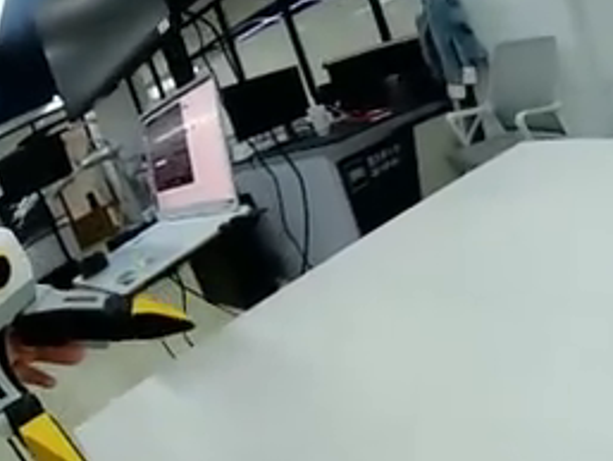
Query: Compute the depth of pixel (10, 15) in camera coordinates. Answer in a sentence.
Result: Pixel (10, 15) sits about 3.38 m away.
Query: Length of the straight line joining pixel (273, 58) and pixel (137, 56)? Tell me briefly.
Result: Looks like 4.28 m.
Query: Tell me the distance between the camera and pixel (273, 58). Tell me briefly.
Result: 4.74 m.
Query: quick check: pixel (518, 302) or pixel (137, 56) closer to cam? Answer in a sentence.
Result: It's pixel (518, 302).
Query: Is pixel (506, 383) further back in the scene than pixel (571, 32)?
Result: no
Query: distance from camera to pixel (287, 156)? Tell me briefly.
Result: Maybe 2.46 m.
